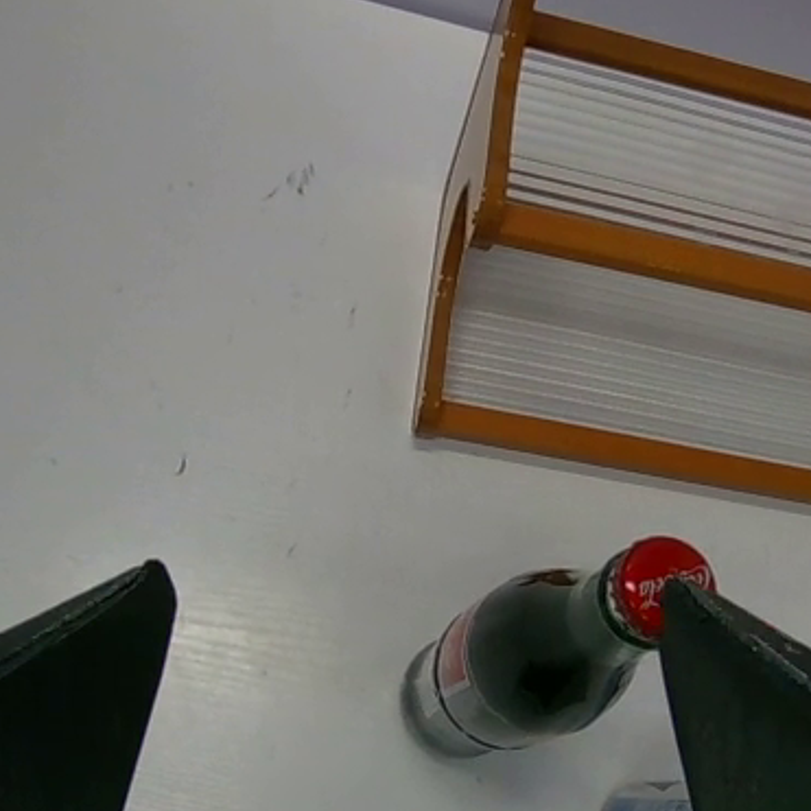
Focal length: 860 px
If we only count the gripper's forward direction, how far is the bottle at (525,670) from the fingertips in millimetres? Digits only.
54

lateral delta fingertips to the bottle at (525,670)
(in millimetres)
31 to the right

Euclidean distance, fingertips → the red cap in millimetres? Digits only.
91

